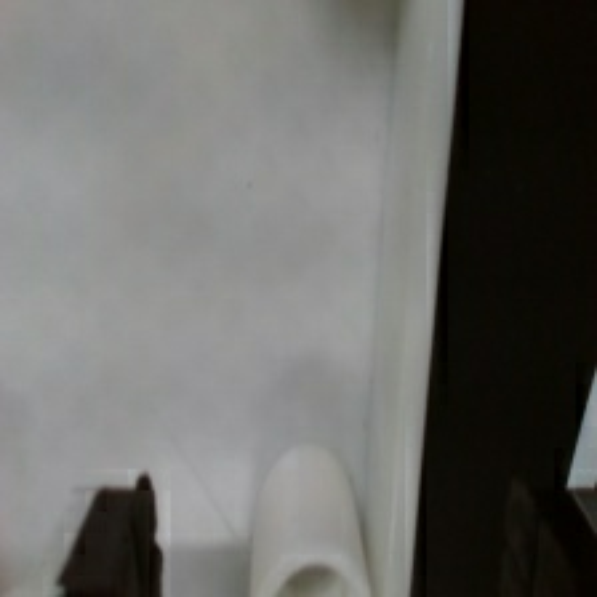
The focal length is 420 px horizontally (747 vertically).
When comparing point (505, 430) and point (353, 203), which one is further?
point (505, 430)

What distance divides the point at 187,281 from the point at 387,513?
2.67 inches

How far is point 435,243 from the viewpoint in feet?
0.392

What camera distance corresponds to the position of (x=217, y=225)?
0.113 m

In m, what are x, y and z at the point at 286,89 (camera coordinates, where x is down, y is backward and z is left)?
(-0.030, -0.109, 0.004)

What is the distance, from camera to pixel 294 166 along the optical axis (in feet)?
0.370

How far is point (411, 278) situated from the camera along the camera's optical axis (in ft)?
0.383

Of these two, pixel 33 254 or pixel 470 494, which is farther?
pixel 470 494

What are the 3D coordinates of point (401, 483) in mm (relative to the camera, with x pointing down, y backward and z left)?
(30, -120, -28)

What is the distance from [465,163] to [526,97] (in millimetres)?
19

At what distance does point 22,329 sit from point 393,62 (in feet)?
0.347

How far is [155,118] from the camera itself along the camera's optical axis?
0.107m

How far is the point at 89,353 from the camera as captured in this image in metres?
0.115

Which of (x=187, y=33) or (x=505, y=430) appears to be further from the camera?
(x=505, y=430)

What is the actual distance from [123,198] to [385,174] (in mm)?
69

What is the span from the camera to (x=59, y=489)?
0.394 ft

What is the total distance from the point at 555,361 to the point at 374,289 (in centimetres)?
6.2

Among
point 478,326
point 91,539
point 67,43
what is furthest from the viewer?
point 478,326

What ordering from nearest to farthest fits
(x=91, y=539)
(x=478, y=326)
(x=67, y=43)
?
(x=91, y=539) < (x=67, y=43) < (x=478, y=326)

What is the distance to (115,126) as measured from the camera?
0.350 feet

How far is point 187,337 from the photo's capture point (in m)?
0.117

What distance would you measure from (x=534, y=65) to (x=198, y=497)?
0.385 ft

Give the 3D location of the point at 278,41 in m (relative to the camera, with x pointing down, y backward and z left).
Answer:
(-0.036, -0.107, 0.006)
